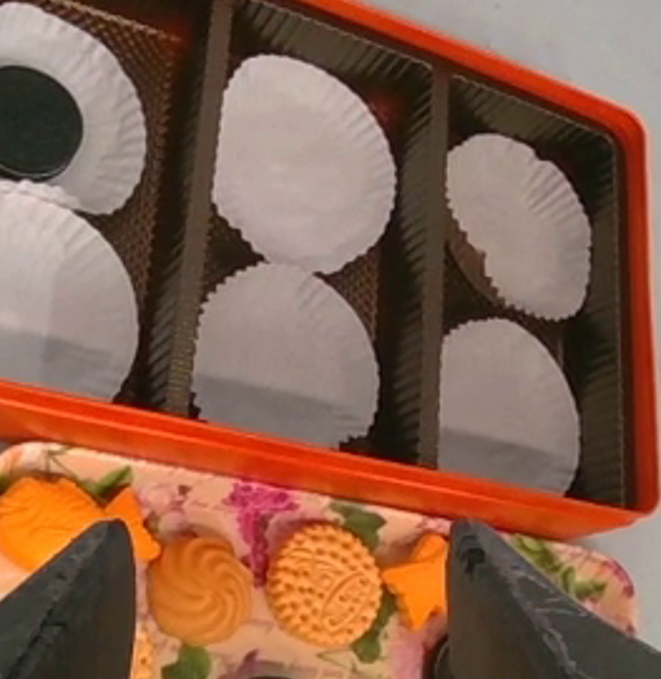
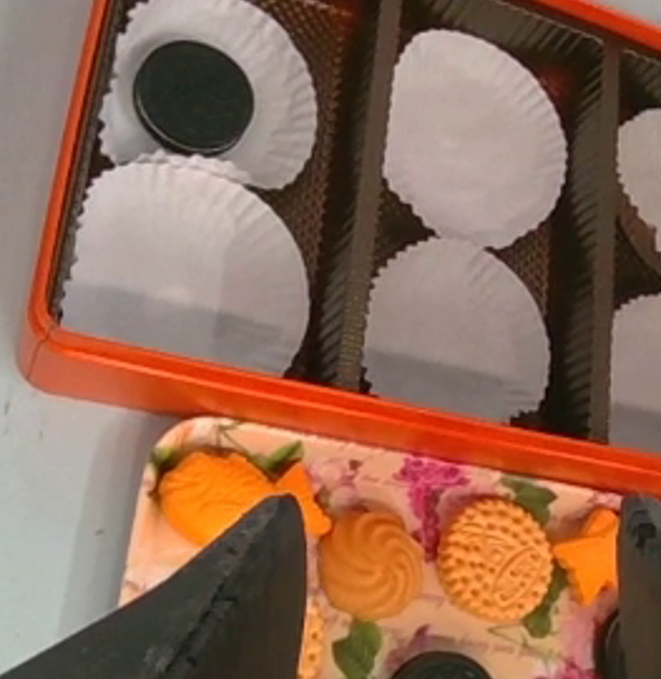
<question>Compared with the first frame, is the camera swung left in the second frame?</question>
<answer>Yes.</answer>
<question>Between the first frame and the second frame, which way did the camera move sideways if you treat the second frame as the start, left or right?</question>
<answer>Right.</answer>
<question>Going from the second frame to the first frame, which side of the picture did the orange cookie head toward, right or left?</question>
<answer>Left.</answer>
